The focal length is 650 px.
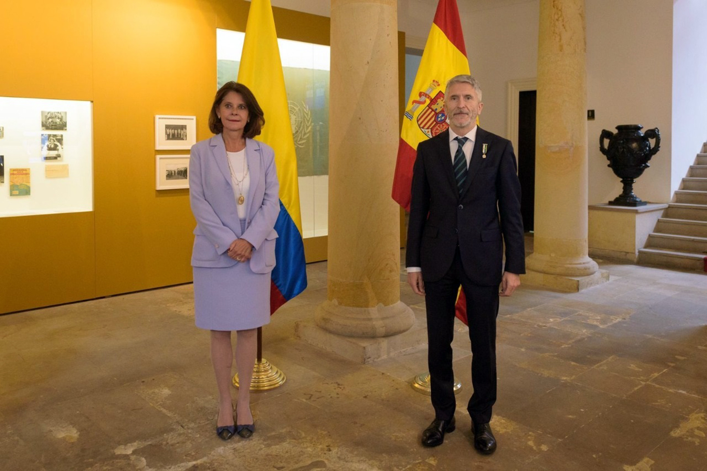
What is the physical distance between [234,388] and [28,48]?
386 cm

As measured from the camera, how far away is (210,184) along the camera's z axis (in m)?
3.15

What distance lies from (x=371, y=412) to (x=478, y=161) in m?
1.54

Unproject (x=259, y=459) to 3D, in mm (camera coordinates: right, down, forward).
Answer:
(-440, 1050, 3035)

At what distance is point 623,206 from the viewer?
8.99m

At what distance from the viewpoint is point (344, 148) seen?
454 cm

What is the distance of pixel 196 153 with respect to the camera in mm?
3186

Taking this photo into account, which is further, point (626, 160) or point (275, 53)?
point (626, 160)

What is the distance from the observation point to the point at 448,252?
9.87ft

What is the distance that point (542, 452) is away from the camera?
3.12 m

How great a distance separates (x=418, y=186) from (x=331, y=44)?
1962 millimetres

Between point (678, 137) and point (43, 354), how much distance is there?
872 cm

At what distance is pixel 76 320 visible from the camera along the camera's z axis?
222 inches

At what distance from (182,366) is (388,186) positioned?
1880 mm

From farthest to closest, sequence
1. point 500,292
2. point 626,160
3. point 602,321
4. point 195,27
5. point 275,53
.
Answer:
point 626,160 → point 195,27 → point 602,321 → point 275,53 → point 500,292

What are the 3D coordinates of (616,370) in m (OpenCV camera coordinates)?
(1.77, 0.91, 4.35)

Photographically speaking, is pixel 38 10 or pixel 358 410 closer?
pixel 358 410

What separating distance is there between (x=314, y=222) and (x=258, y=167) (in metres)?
5.25

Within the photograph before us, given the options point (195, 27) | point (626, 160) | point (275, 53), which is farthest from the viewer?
point (626, 160)

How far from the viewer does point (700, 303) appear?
632 centimetres

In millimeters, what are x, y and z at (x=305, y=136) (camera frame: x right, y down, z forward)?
(-619, -1266, 8320)

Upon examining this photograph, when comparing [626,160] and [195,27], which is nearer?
[195,27]

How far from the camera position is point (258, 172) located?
3.23m
